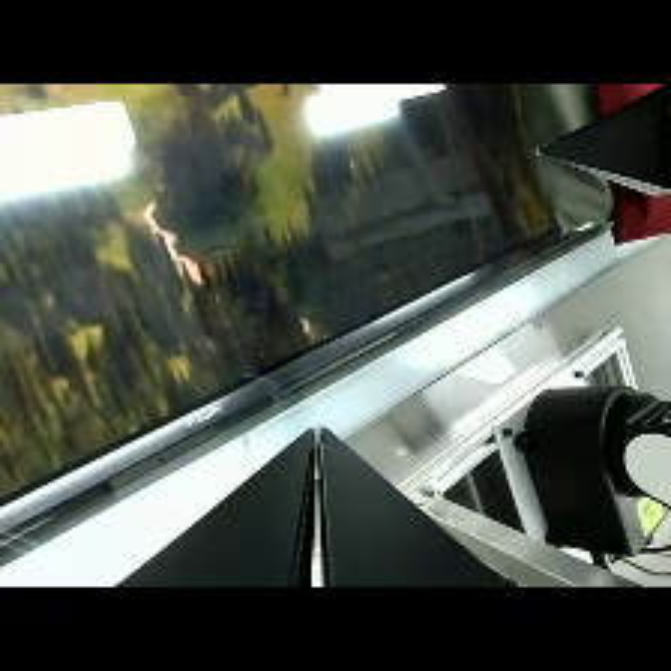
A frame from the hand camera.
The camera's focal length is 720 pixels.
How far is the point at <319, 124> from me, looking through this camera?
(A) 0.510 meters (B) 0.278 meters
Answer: A
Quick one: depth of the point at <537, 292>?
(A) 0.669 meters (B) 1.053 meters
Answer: A
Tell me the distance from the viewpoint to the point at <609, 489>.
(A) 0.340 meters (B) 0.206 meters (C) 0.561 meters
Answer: C
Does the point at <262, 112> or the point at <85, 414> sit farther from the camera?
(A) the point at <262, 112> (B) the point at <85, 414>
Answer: A
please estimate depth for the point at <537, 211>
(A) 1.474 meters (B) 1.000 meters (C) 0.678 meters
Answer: C
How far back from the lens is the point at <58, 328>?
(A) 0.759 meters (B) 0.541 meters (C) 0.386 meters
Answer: C
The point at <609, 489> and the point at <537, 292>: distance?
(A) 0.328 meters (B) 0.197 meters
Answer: B
